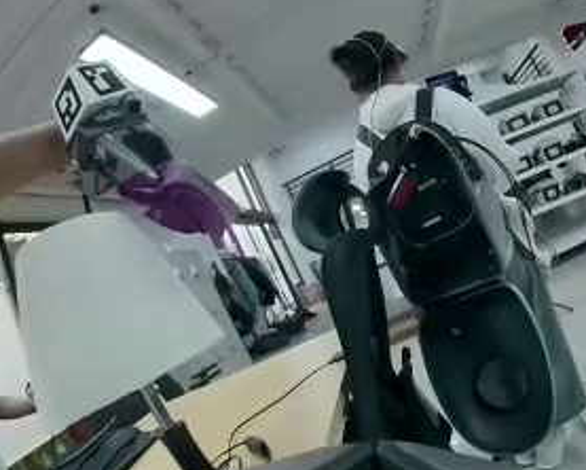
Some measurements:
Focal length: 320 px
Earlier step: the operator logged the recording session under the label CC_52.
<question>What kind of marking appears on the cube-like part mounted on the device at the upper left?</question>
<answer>It bears black-and-white square fiducial-style markers.</answer>
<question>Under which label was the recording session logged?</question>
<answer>The label CC_52.</answer>
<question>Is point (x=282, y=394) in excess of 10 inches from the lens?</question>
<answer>Yep</answer>
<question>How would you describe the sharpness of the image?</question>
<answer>The image is somewhat soft and blurry, with little fine detail.</answer>
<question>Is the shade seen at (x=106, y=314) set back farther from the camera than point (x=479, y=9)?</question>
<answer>Nope</answer>
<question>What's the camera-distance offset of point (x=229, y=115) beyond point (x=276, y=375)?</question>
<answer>103.0 inches</answer>
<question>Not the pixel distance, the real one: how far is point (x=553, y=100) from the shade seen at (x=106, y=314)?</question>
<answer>152.5 inches</answer>
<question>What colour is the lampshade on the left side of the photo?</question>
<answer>The lampshade is white.</answer>
